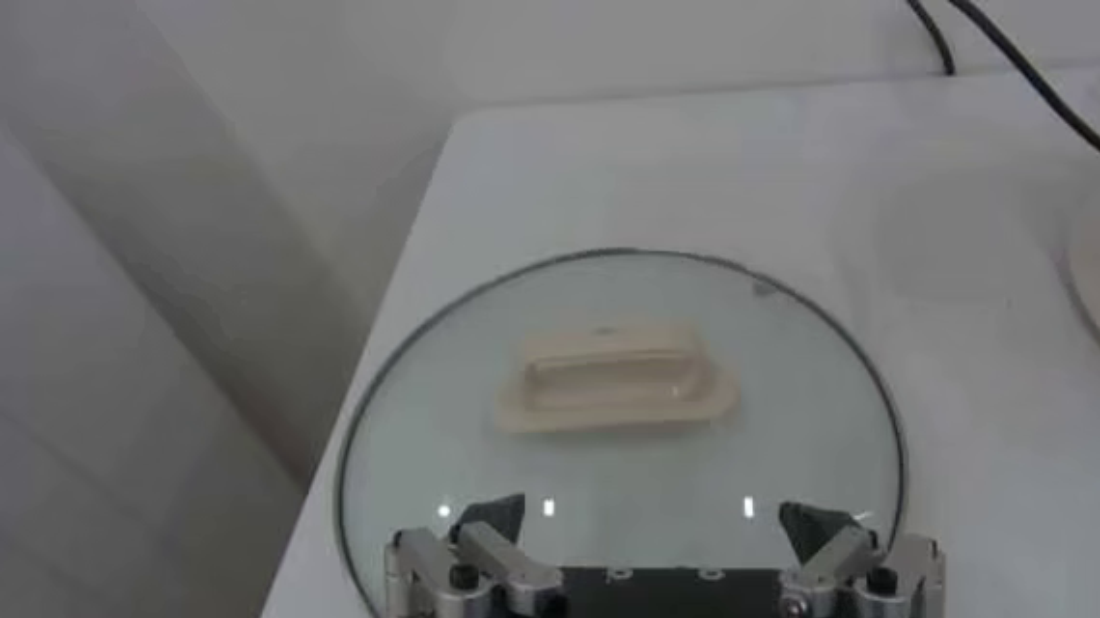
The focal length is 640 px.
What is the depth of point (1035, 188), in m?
0.440
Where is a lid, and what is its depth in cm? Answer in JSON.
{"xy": [666, 335], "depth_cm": 28.2}
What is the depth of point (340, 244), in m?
0.681
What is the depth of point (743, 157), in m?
0.495
